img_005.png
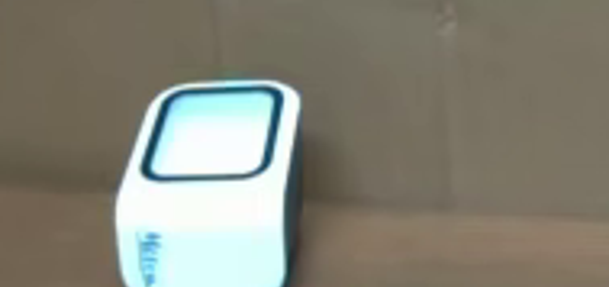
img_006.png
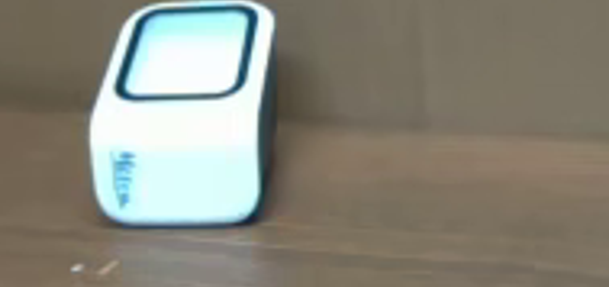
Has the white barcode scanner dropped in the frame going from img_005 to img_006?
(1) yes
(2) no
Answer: (2) no
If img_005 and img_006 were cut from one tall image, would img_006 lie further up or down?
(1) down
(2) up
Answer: (1) down
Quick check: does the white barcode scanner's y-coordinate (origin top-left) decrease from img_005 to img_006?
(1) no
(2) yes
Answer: (2) yes
